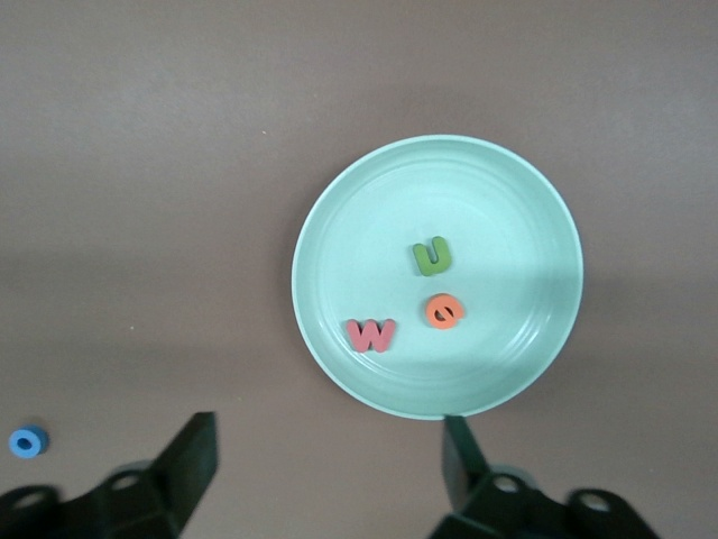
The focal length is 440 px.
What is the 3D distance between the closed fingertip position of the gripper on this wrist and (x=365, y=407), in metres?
0.184

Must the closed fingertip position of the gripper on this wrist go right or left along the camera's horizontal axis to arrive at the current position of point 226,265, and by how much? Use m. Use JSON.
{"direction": "left", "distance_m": 0.090}

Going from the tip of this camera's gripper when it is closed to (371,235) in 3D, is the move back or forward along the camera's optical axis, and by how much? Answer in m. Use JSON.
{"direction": "forward", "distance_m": 0.146}

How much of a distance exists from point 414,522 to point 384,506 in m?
0.029

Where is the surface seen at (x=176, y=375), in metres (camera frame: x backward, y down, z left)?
(-0.339, 0.082, 0.145)

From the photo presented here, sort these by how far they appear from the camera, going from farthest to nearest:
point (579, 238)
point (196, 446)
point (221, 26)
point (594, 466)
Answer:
point (594, 466) → point (579, 238) → point (221, 26) → point (196, 446)

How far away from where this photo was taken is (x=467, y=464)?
0.387ft

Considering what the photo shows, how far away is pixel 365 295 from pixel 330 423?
11.0 cm

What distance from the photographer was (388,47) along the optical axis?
0.962ft

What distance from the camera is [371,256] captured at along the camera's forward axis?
0.313 m

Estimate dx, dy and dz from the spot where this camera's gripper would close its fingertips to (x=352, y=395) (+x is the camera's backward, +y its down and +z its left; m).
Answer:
(-0.148, 0.030, -0.004)

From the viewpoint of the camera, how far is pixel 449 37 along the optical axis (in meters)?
0.292

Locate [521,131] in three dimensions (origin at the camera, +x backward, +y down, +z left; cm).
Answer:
(-30.2, -9.7, -11.1)

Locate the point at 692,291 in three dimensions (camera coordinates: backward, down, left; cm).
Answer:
(-32.0, 1.5, -24.6)

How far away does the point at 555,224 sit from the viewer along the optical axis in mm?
293

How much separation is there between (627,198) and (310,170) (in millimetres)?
228

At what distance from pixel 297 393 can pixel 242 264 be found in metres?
0.109

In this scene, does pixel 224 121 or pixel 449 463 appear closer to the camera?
pixel 449 463

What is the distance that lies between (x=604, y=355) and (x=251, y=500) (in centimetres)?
30.5

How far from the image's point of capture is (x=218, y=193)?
0.313 m

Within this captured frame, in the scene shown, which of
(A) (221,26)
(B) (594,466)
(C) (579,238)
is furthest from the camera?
(B) (594,466)

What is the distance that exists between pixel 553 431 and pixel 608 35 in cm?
29.1

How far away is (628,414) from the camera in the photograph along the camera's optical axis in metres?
0.338

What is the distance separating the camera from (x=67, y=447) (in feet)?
1.154

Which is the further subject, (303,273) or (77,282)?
(77,282)

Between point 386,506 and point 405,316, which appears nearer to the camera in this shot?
point 405,316

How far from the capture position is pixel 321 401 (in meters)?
0.341
